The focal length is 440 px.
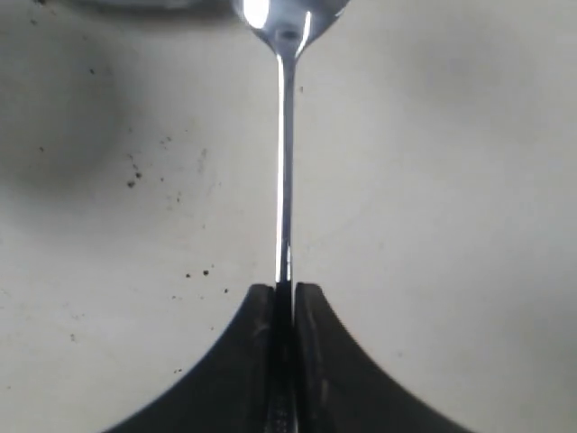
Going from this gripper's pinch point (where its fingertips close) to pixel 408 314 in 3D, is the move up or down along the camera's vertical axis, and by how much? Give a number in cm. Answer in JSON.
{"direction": "down", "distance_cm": 3.1}

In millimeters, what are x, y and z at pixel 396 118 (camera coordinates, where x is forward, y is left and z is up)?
(222, -54, 39)

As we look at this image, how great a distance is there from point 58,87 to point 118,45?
0.036 metres

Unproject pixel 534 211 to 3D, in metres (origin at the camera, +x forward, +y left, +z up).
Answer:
(0.231, -0.127, -0.008)

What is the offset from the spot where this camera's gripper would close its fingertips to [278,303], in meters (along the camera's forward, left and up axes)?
(-0.018, 0.002, 0.007)

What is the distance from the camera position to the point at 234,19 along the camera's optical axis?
21.2 centimetres

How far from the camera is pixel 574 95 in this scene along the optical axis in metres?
0.222

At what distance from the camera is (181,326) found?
0.235 m

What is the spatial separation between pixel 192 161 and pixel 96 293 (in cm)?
8.5

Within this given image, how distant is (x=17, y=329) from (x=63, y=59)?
0.460 feet

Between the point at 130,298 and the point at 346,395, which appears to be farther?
the point at 130,298

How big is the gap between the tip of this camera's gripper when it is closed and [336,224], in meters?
0.114

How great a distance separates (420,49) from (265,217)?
0.112 metres

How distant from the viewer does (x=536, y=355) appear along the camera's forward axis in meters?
0.244

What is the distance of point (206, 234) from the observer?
228 mm

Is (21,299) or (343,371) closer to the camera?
(343,371)

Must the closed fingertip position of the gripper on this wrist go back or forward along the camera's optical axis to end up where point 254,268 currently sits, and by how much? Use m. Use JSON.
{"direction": "forward", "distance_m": 0.111}

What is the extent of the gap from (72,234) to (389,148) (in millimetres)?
166

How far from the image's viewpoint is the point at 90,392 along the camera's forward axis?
239 millimetres

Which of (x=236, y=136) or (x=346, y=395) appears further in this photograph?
(x=236, y=136)

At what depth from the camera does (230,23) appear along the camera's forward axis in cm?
21.2

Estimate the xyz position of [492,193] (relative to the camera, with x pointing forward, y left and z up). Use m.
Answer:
(0.229, -0.105, 0.002)

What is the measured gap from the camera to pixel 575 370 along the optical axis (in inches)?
9.65

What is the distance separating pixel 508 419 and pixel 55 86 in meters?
0.295

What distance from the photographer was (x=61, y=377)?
23.7cm
